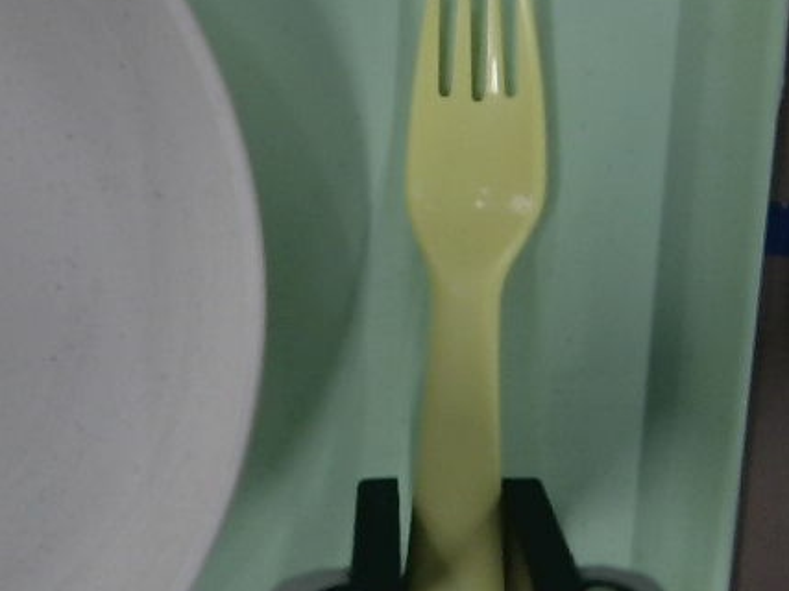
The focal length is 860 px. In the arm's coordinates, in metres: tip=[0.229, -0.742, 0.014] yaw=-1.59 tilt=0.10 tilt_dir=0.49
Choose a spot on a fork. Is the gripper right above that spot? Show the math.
Fork: pixel (475, 135)
Going straight down, the gripper lands at: (450, 534)
Offset right in the picture ≈ 0.007 m
Offset up in the picture ≈ 0.075 m
Picture right, in the arm's axes = (cos(yaw), sin(yaw)) = (cos(-1.59), sin(-1.59)) = (-0.019, -1.000)
Picture up, in the arm's axes = (-sin(yaw), cos(yaw)) = (1.000, -0.019)
Move = offset right * picture right + offset up * picture up = 0.007 * (-0.019, -1.000) + 0.075 * (1.000, -0.019) = (0.075, -0.008) m
New position = tip + move = (0.229, -0.742) + (0.075, -0.008) = (0.304, -0.750) m
Distance to move = sqrt(0.075^2 + (-0.008)^2) = 0.075 m
Lined up (within 0.02 m)? 0.075 >= 0.02, so no
